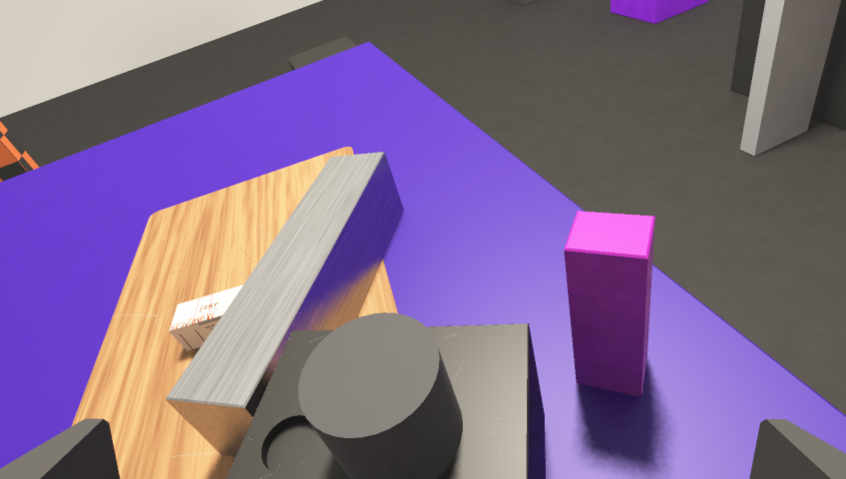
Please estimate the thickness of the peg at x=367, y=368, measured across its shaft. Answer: 4.5 centimeters
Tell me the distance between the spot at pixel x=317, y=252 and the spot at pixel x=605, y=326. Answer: 16.1 centimeters
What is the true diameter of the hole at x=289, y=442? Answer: 2.2 centimeters
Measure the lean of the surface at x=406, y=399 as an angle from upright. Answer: 90°
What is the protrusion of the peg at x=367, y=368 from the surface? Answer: 3.6 centimeters
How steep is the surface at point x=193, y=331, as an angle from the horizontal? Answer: 90°
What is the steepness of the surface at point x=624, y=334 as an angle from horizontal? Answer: 90°
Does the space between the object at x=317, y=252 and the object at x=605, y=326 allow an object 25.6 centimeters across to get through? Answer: no
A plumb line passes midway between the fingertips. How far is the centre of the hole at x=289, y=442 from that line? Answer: 8.8 centimeters
